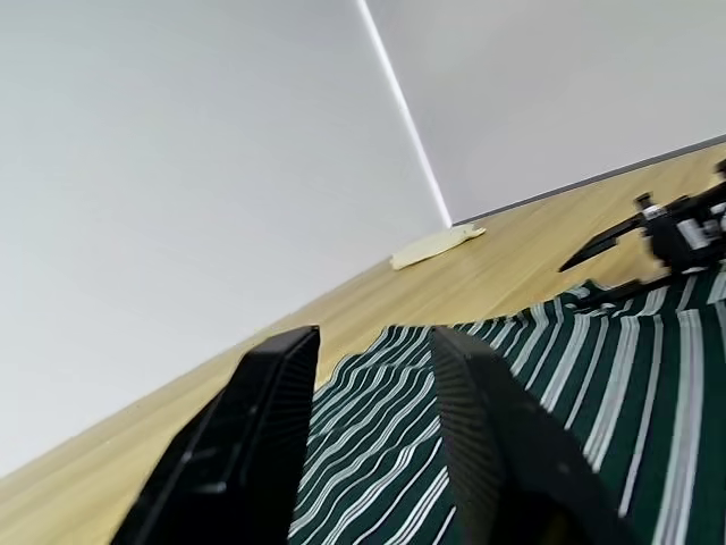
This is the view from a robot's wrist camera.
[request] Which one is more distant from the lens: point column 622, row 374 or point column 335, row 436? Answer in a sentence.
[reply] That's point column 335, row 436.
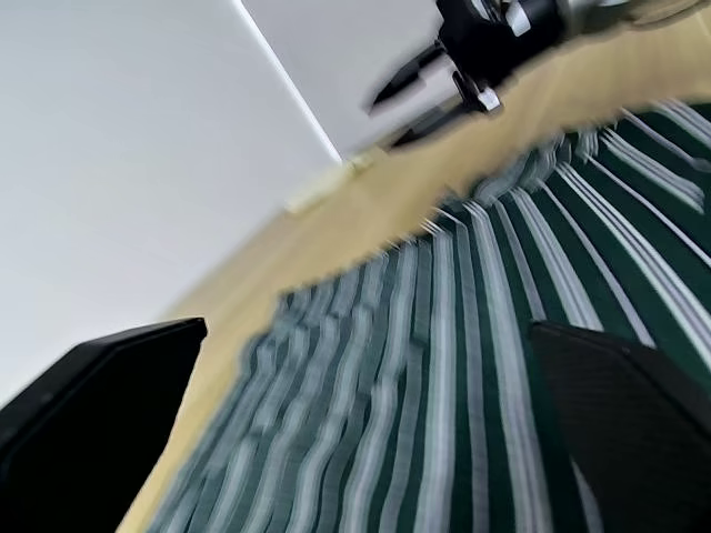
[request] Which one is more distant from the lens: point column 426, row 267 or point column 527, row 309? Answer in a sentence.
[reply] That's point column 426, row 267.
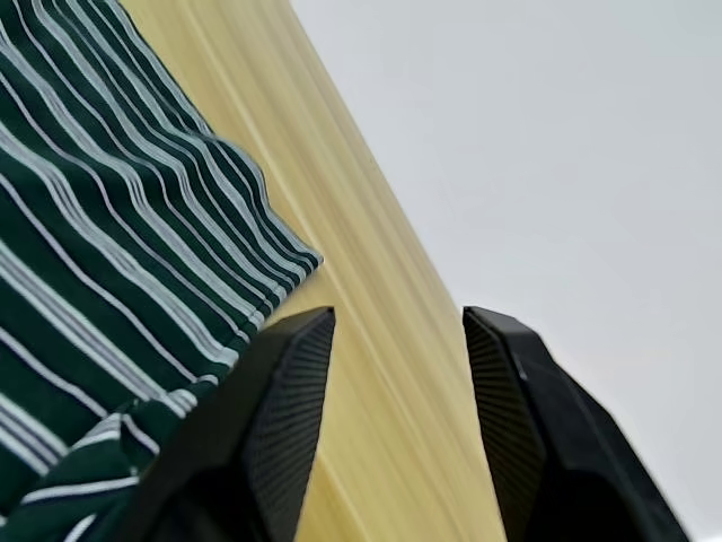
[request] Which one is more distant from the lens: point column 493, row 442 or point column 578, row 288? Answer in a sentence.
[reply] That's point column 578, row 288.
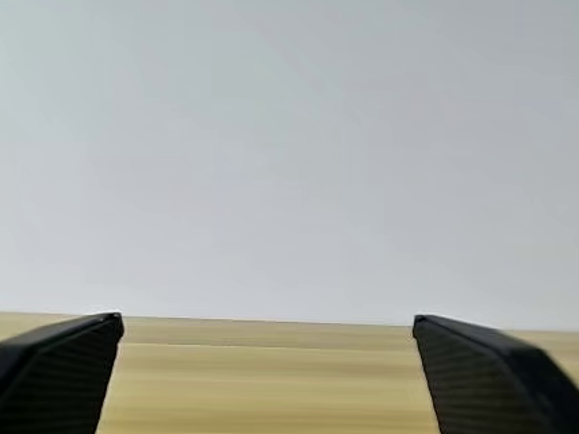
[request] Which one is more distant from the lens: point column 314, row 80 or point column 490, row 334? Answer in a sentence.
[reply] That's point column 314, row 80.
